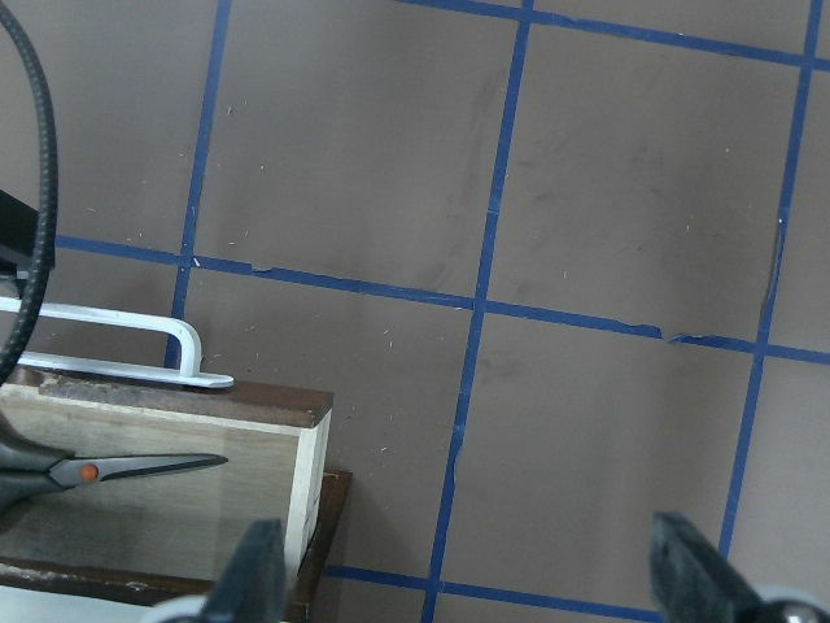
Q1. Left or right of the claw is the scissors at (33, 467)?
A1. left

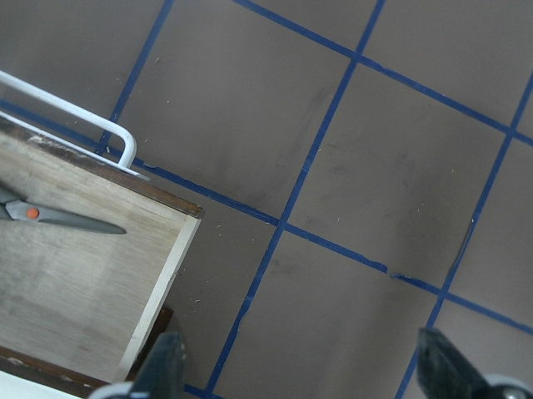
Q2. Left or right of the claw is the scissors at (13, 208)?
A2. left

